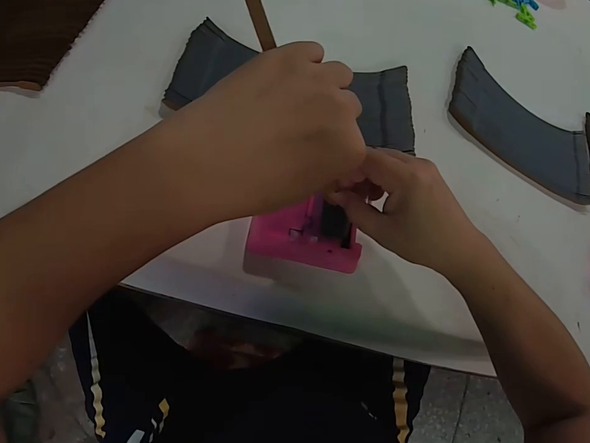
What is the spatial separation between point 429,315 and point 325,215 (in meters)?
0.168

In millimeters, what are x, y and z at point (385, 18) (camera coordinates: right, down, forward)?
(148, -320, 528)

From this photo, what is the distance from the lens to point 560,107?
1.802 feet

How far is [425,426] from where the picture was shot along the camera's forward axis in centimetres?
103.6

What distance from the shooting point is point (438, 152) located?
0.468 meters

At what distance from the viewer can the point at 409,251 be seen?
0.307 metres

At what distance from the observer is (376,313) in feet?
1.303

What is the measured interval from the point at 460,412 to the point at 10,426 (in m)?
1.436

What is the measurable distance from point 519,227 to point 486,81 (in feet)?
0.771

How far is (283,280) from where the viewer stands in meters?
0.380

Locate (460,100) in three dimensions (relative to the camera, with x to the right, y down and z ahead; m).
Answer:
(0.241, -0.175, 0.494)

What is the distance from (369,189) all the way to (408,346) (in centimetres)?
19.9

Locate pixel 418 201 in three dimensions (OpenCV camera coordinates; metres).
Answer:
(0.097, -0.016, 0.285)

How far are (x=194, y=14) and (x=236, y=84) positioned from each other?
36.5cm

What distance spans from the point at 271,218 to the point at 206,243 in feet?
0.236

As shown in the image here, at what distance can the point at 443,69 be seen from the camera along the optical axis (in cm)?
51.1

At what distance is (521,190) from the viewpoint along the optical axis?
0.473m

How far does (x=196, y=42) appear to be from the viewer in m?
0.445
